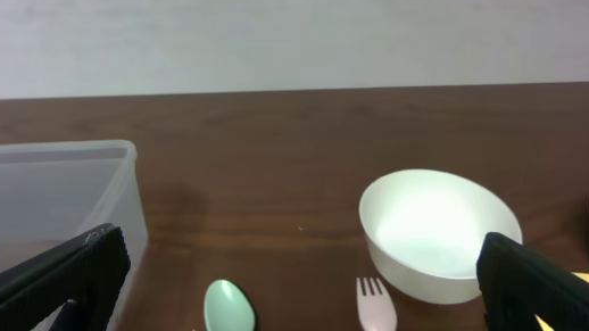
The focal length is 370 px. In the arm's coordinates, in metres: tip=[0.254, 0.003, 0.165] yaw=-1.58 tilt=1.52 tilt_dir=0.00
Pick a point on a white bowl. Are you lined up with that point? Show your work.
White bowl: at (430, 212)
Spot straight below the gripper: below the image
Gap right in the image ≈ 0.107 m
Gap up in the image ≈ 0.195 m
Image right, in the arm's axes = (cos(yaw), sin(yaw)) = (cos(-1.58), sin(-1.58)) = (-0.009, -1.000)
Image up, in the arm's axes = (-sin(yaw), cos(yaw)) = (1.000, -0.009)
Move = gap right × image right + gap up × image up = 0.107 × (-0.009, -1.000) + 0.195 × (1.000, -0.009) = (0.194, -0.109) m
New position = tip + move = (0.254, 0.003) + (0.194, -0.109) = (0.448, -0.106) m
Length of the move = √(0.194² + (-0.109)²) = 0.223 m
Lined up (within 0.02 m)? 0.223 ≥ 0.02, so no
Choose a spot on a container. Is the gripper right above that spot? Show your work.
Container: at (25, 195)
Spot straight below the gripper: below the image
Gap right in the image ≈ -0.245 m
Gap up in the image ≈ 0.182 m
Image right, in the arm's axes = (cos(yaw), sin(yaw)) = (cos(-1.58), sin(-1.58)) = (-0.009, -1.000)
Image up, in the arm's axes = (-sin(yaw), cos(yaw)) = (1.000, -0.009)
Move = gap right × image right + gap up × image up = -0.245 × (-0.009, -1.000) + 0.182 × (1.000, -0.009) = (0.184, 0.243) m
New position = tip + move = (0.254, 0.003) + (0.184, 0.243) = (0.438, 0.246) m
Length of the move = √(0.184² + 0.243²) = 0.305 m
Lined up (within 0.02 m)? 0.305 ≥ 0.02, so no
